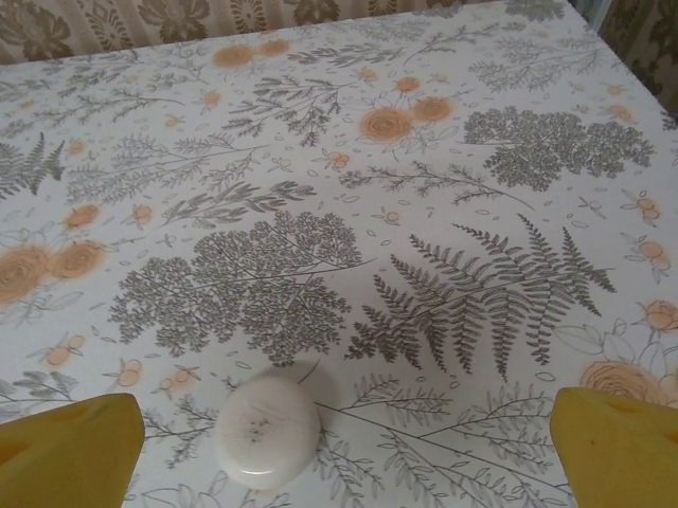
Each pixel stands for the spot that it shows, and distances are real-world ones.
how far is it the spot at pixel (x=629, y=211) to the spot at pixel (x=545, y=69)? Best guess: 0.161 meters.
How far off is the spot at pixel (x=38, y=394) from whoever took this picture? Estimated at 0.223 meters.
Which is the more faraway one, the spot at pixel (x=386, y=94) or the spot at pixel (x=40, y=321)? The spot at pixel (x=386, y=94).
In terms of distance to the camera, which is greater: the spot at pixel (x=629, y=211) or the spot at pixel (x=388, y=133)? The spot at pixel (x=388, y=133) sits farther back.
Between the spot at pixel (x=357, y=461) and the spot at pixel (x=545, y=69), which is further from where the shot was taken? the spot at pixel (x=545, y=69)
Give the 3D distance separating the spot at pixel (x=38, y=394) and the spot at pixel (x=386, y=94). Close to 0.320 meters.
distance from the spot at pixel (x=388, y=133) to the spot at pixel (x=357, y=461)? That's roughly 0.232 meters.
